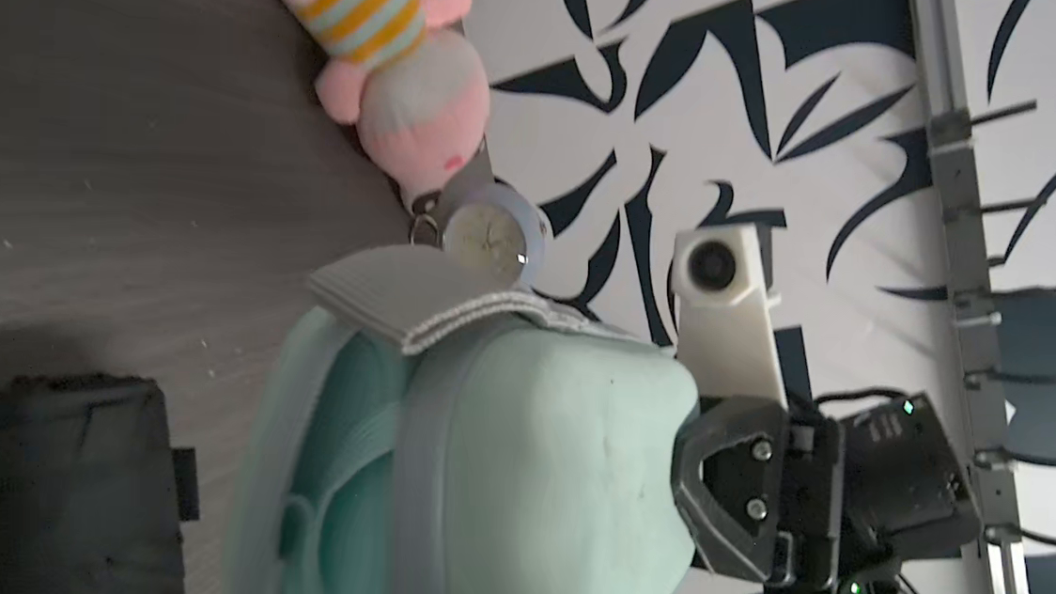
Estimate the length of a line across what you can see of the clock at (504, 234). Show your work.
True span ≈ 9.3 cm
Edges: (441, 202), (543, 254)
Span in pixels = sqrt((543 - 441)^2 + (254 - 202)^2) = 114 px
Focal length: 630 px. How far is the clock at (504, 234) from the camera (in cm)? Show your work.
Depth = focal length * true span / span in pixels = 630 * 9.3 / 114 = 51.4 cm
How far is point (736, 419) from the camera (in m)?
0.22
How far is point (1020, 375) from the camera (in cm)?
58.4
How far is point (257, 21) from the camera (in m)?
0.39
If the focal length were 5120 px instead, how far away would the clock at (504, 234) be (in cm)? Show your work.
Depth = focal length * true span / span in pixels = 5120 * 9.3 / 114 = 417.7 cm
